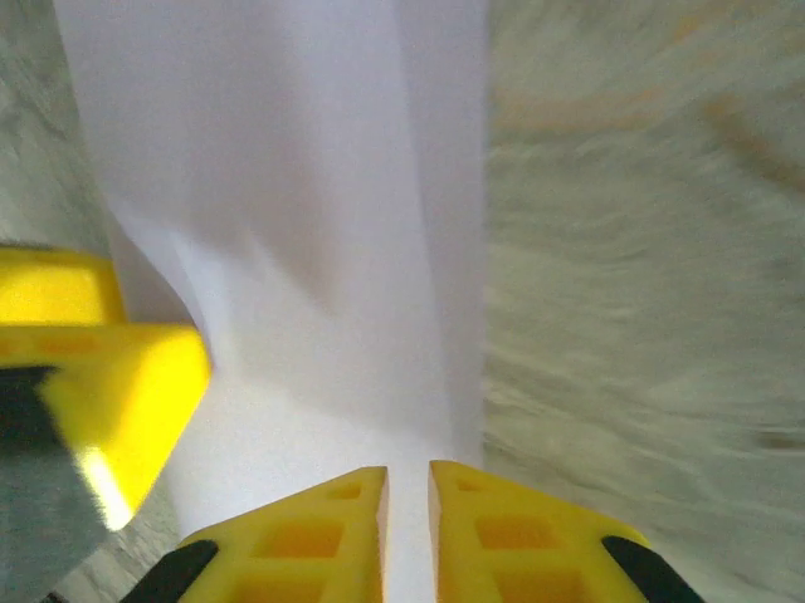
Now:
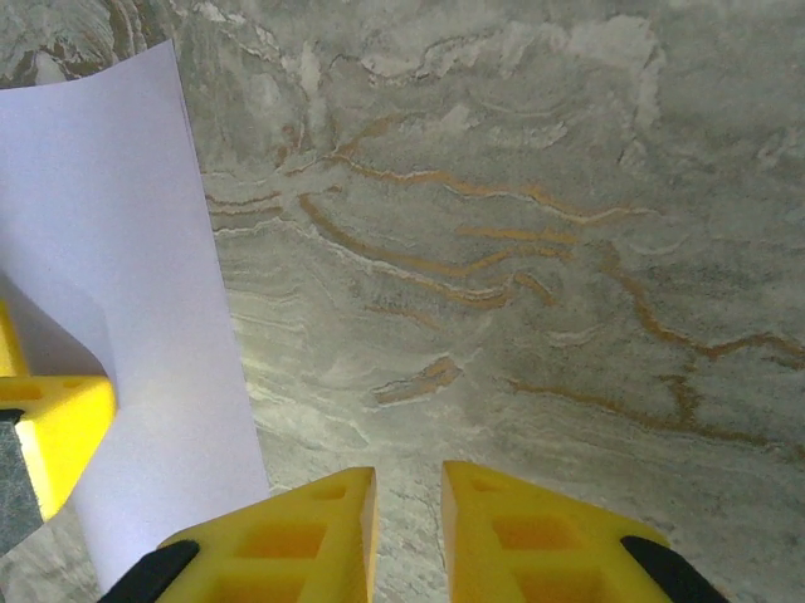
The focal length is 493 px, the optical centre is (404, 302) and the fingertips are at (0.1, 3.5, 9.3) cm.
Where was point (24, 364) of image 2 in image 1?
[124, 315]
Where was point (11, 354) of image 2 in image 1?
[102, 305]
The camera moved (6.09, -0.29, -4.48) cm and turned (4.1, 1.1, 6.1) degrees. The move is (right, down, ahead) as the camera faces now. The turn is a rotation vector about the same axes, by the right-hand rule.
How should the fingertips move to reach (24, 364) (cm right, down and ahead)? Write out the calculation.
Match in image 1: (124, 315)
Lens distortion: small
With the camera's turn undone = (124, 315) rotated by (-4.1, -1.1, -6.1) degrees = (114, 382)
Shift in x = 114 - 24 = 90 px
Pixels from centre = 114 - 404 = -290 px
Depth = (focal length · move right - pixels from centre · move ahead) / shift = (493 · 6.09 - (-290) · (-4.48)) / 90 = (3002.37 - 1299.2) / 90 = 1703.17 / 90 = 18.9 cm
Right of the camera ≈ -14.8 cm
Down from the camera ≈ 2.4 cm
Offset = (right, down, depth) - fingertips = (-14.8, 2.4, 18.9) - (0.1, 3.5, 9.3) = (-14.9, -1.1, 9.6) cm
Is that point where the fingertips would close? no
